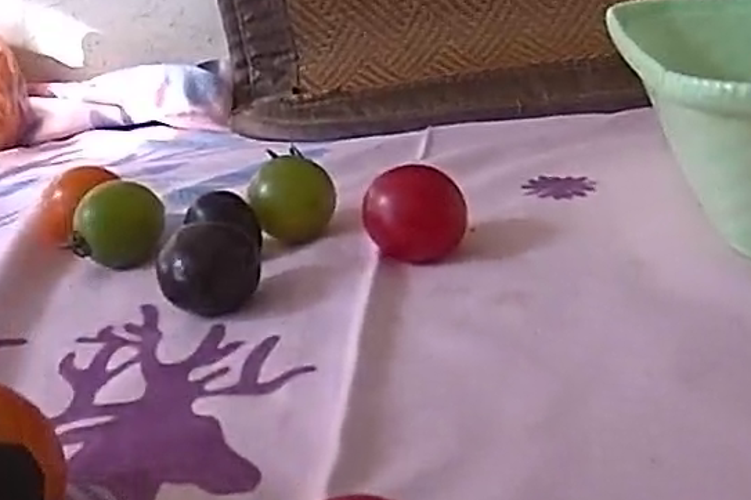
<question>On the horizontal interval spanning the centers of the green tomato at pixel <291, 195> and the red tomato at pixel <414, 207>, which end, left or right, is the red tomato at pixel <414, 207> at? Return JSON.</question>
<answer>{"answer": "right"}</answer>
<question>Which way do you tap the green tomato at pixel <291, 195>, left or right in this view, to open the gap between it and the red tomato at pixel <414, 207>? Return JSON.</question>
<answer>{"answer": "left"}</answer>
